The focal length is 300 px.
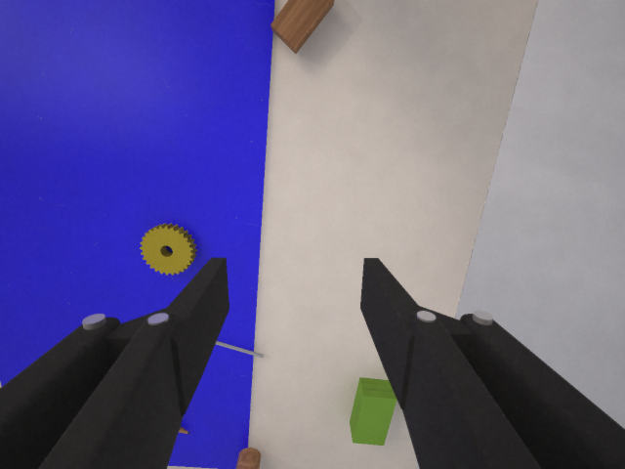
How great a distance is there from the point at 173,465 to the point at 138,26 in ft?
1.637

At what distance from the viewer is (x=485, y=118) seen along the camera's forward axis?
0.887ft

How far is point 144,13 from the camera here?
0.786 feet

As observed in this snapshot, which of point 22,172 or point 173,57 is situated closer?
point 173,57

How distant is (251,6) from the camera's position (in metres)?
0.240

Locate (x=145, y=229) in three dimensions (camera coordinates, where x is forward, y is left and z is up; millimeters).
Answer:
(294, 165, 5)

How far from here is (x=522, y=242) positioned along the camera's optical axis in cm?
105.9

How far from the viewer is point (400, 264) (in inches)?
12.29

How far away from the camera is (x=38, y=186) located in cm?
27.9

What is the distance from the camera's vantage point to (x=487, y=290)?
1114 millimetres

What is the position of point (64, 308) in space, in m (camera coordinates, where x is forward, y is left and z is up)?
(0.318, 0.266, -0.079)

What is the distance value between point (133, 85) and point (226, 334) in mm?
259

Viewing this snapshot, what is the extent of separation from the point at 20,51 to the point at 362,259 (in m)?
0.351

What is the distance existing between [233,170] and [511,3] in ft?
0.897

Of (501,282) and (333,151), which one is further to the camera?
(501,282)

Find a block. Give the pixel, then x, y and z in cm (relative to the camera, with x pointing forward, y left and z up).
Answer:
(300, 21), at (23.1, 1.0, 16.7)

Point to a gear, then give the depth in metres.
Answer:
(160, 253), 0.289 metres

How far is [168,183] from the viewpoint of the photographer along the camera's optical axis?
0.281m

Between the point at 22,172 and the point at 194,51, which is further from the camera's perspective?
the point at 22,172
